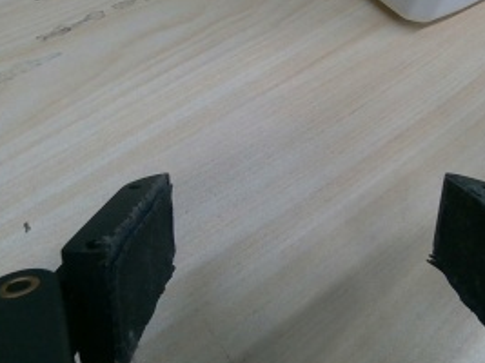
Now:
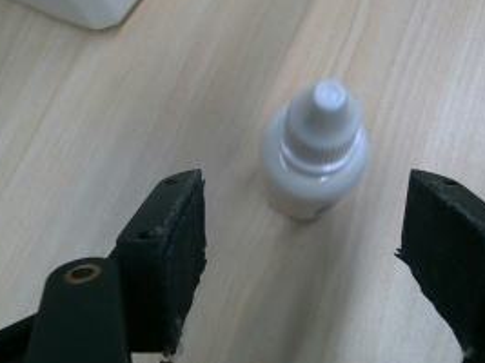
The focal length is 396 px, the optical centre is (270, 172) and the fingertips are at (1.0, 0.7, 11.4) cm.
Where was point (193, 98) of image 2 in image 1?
[469, 114]
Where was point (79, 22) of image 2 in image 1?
[392, 5]
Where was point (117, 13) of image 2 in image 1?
[437, 11]
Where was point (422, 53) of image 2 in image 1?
out of view
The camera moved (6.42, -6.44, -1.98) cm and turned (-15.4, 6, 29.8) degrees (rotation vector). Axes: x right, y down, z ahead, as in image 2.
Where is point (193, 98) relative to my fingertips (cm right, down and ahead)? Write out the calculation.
Match in image 1: (469, 114)
Lens distortion: small
Corrected for the turn = (469, 114) rotated by (15.4, -6, -29.8) degrees = (354, -83)
Disparity in y = -83 − 98 = -181 px
Pixels from centre = -83 − 172 = -255 px
Depth = (focal length × move down − pixels from centre × move ahead) / disparity = (396 × (-6.44) − (-255) × (-1.98)) / (-181) = (-2550.24 − 504.9) / (-181) = -3055.14 / (-181) = 16.9 cm
Right of the camera = (x − centre x) × depth / focal length = (193 − 270) × 16.9 / 396 = -3.3 cm
Down from the camera = (y − centre y) × depth / focal length = (98 − 172) × 16.9 / 396 = -3.2 cm
Offset = (right, down, depth) − fingertips = (-3.3, -3.2, 16.9) − (1.0, 0.7, 11.4) = (-4.3, -3.9, 5.5) cm
Between the fingers? no
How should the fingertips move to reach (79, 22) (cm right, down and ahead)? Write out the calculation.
Match in image 1: (392, 5)
Lens distortion: small
Corrected for the turn = (392, 5) rotated by (15.4, -6, -29.8) degrees = (223, -169)
Disparity in y = -169 − 22 = -191 px
Pixels from centre = -169 − 172 = -341 px
Depth = (focal length × move down − pixels from centre × move ahead) / disparity = (396 × (-6.44) − (-341) × (-1.98)) / (-191) = (-2550.24 − 675.18) / (-191) = -3225.42 / (-191) = 16.9 cm
Right of the camera ≈ -8.3 cm
Down from the camera ≈ -6.5 cm
Offset = (right, down, depth) − fingertips = (-8.3, -6.5, 16.9) − (1.0, 0.7, 11.4) = (-9.3, -7.2, 5.5) cm
Between the fingers? no
